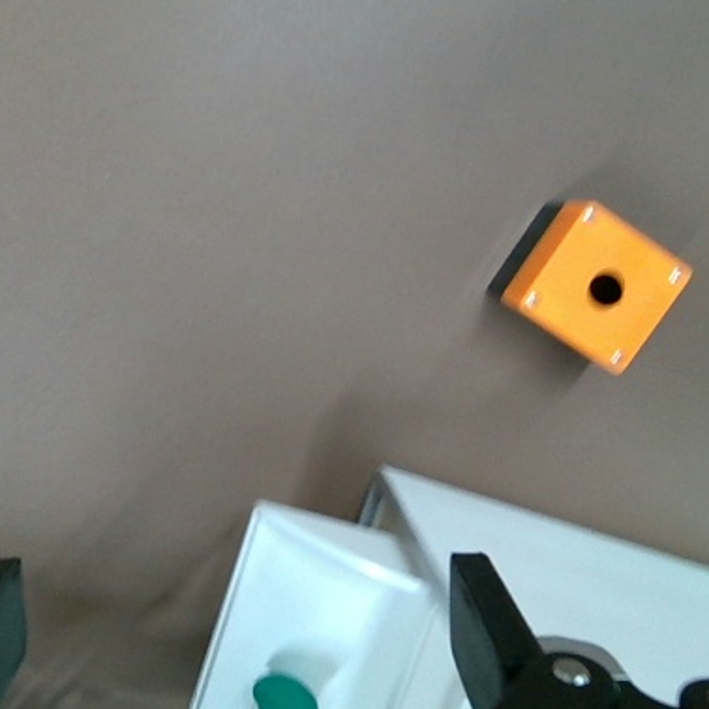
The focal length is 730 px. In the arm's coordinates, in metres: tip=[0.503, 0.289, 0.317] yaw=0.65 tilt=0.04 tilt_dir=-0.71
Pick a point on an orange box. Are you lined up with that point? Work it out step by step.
Orange box: at (593, 282)
Spot straight below the gripper: (258, 318)
Error right in the image ≈ 0.199 m
Error up in the image ≈ 0.029 m
Image right, in the arm's axes = (cos(yaw), sin(yaw)) = (cos(0.65), sin(0.65)) = (0.796, 0.605)
Image up, in the arm's axes = (-sin(yaw), cos(yaw)) = (-0.605, 0.796)
Move = error right × image right + error up × image up = 0.199 × (0.796, 0.605) + 0.029 × (-0.605, 0.796) = (0.141, 0.143) m
New position = tip + move = (0.503, 0.289) + (0.141, 0.143) = (0.644, 0.432) m
Distance to move = √(0.141² + 0.143²) = 0.201 m
Lined up (within 0.02 m)? 0.201 ≥ 0.02, so no
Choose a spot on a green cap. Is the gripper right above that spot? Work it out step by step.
Green cap: at (286, 700)
Spot straight below the gripper: (258, 318)
Error right in the image ≈ 0.014 m
Error up in the image ≈ -0.198 m
Image right, in the arm's axes = (cos(yaw), sin(yaw)) = (cos(0.65), sin(0.65)) = (0.796, 0.605)
Image up, in the arm's axes = (-sin(yaw), cos(yaw)) = (-0.605, 0.796)
Move = error right × image right + error up × image up = 0.014 × (0.796, 0.605) + (-0.198) × (-0.605, 0.796) = (0.131, -0.149) m
New position = tip + move = (0.503, 0.289) + (0.131, -0.149) = (0.634, 0.140) m
Distance to move = √(0.131² + (-0.149)²) = 0.198 m
Lined up (within 0.02 m)? 0.198 ≥ 0.02, so no
